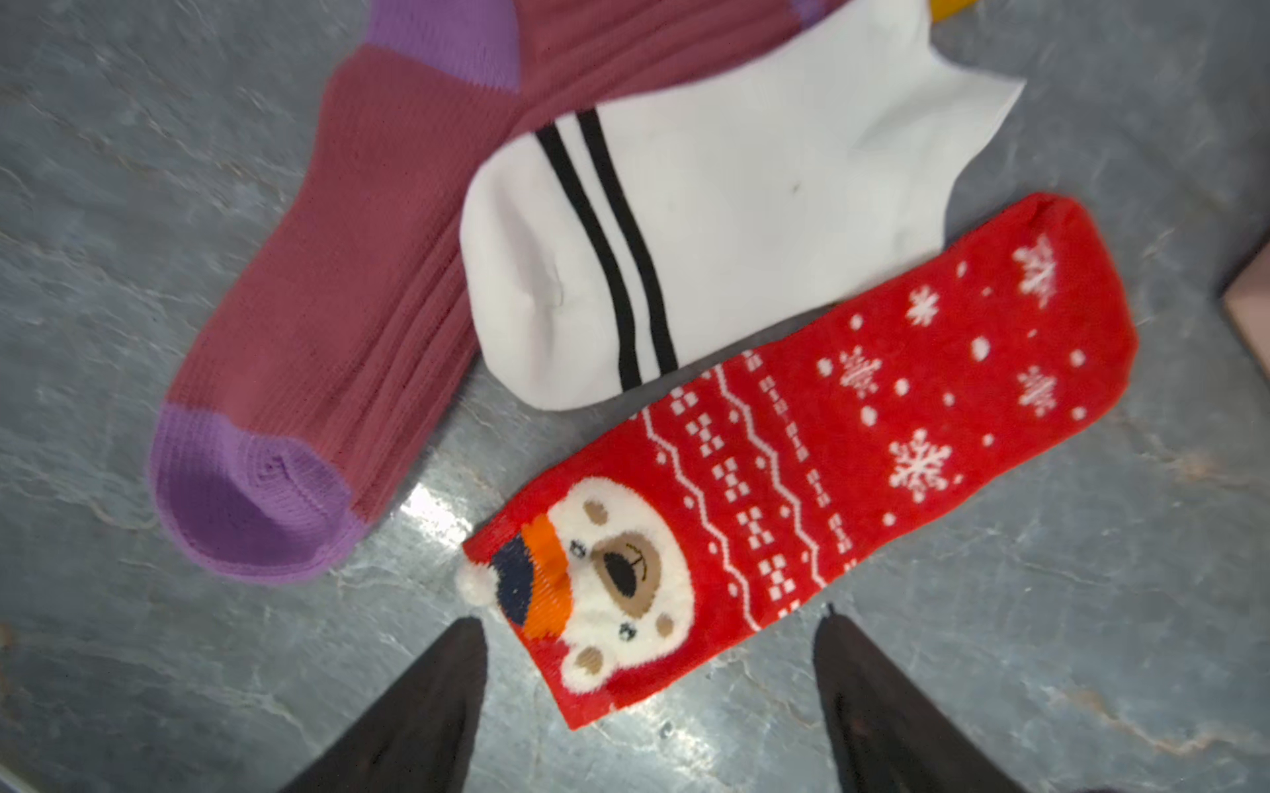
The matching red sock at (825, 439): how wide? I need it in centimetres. 8.2 centimetres
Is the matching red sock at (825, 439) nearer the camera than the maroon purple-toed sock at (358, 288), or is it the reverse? the maroon purple-toed sock
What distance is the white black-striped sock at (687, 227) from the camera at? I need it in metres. 0.149 metres
